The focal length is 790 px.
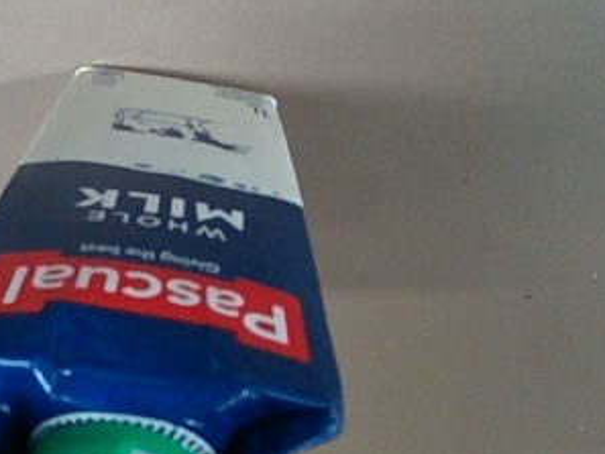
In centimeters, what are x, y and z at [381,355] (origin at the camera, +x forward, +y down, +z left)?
(34.4, 5.3, -3.2)

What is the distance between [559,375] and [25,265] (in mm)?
277

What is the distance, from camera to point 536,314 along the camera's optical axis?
343mm

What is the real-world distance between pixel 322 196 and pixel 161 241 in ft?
0.555

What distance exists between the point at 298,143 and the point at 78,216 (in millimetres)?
161

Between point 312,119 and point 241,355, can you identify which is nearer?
point 241,355

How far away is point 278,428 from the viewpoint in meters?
0.122

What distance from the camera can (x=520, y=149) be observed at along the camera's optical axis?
31.4cm

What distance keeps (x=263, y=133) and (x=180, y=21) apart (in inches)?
3.41

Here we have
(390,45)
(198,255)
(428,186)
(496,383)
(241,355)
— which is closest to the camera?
(241,355)

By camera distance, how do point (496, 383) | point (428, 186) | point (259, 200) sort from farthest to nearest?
point (496, 383) > point (428, 186) > point (259, 200)

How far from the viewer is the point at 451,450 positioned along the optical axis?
1.202ft

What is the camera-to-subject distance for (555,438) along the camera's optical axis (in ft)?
1.209

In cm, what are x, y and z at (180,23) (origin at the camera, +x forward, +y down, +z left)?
(28.0, -7.4, 4.4)

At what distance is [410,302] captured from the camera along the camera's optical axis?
33.5 cm

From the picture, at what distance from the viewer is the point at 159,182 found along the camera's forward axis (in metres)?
0.172

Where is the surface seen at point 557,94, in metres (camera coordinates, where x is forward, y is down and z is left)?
(0.306, -0.049, -0.093)

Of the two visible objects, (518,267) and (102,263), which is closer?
(102,263)

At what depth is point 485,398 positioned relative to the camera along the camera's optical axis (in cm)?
35.7

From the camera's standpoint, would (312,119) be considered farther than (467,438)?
No

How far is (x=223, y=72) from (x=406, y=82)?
0.222ft

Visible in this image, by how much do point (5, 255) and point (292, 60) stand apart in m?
0.177

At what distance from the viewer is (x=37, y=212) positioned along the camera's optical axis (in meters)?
0.149
